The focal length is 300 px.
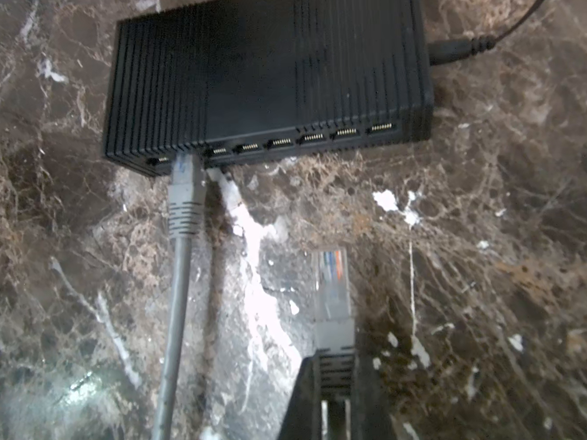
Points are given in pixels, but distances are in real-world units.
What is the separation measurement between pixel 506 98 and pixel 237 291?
0.139 meters

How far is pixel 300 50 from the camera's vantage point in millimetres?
117

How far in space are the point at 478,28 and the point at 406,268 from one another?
0.104 m

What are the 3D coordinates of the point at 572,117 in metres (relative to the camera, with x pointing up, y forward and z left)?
(0.038, 0.100, -0.109)

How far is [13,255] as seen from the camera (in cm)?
19.1

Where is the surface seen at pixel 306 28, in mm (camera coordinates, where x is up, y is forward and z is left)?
(72, 117, -6)

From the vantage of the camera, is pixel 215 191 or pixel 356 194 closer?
pixel 356 194

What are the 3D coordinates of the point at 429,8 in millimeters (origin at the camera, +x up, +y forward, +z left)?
(93, 127, -63)

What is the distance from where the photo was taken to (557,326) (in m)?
0.094

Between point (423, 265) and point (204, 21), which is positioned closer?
point (423, 265)

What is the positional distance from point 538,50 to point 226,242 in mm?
157

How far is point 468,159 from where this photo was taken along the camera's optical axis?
0.368 feet

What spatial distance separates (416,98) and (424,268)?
0.060m

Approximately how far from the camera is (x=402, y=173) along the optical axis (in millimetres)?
121

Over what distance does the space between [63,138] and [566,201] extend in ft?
0.838

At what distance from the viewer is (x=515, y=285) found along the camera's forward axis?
0.100 meters

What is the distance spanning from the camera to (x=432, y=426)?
10.5 cm

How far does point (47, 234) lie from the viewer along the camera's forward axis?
0.184 m

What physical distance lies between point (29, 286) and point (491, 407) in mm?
225

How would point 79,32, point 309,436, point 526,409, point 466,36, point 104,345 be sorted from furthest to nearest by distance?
point 79,32 > point 104,345 > point 466,36 > point 526,409 > point 309,436

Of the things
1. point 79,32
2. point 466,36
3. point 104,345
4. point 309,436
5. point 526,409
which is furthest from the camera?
point 79,32

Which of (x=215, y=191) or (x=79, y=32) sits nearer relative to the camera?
(x=215, y=191)

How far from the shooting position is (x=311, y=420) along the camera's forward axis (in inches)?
2.74
